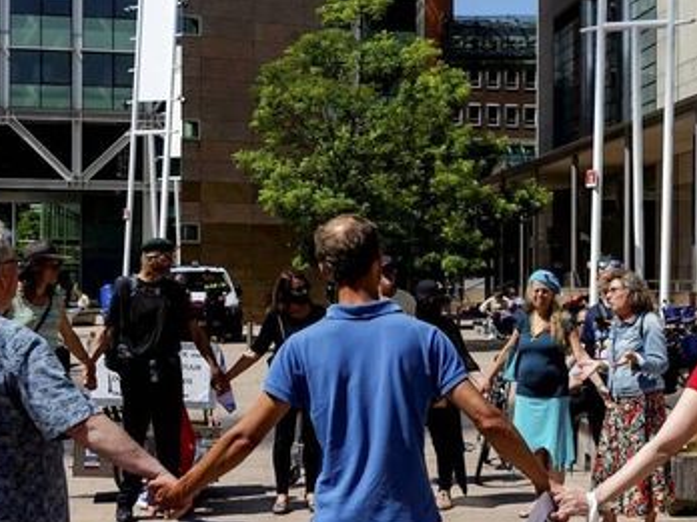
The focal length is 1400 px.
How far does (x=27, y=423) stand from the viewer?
424 centimetres

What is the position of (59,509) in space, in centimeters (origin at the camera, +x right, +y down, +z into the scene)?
(-86, 75, 430)

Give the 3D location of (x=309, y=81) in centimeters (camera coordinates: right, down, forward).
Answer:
(-85, -415, 3280)

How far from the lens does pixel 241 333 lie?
36994mm

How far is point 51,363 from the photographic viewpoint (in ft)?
13.6

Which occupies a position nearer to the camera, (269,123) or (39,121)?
(269,123)

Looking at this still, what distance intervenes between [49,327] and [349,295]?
6534 millimetres

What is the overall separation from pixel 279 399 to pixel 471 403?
0.53 metres

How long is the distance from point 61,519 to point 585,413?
8133 mm

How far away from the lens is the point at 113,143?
2459 inches

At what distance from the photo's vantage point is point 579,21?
4290 cm

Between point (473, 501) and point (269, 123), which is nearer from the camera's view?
point (473, 501)

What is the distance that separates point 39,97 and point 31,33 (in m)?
2.80

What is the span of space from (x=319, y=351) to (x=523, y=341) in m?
5.92

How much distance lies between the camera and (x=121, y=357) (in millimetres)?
9790

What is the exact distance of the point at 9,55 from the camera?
62073mm

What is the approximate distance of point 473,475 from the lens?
40.4 ft

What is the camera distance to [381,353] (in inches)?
154

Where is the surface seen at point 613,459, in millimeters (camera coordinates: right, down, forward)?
(1706, 1276, 8847)

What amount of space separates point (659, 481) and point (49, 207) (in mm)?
65384

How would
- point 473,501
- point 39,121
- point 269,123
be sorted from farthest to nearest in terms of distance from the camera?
point 39,121, point 269,123, point 473,501

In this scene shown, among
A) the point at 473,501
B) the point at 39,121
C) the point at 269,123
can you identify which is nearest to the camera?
the point at 473,501
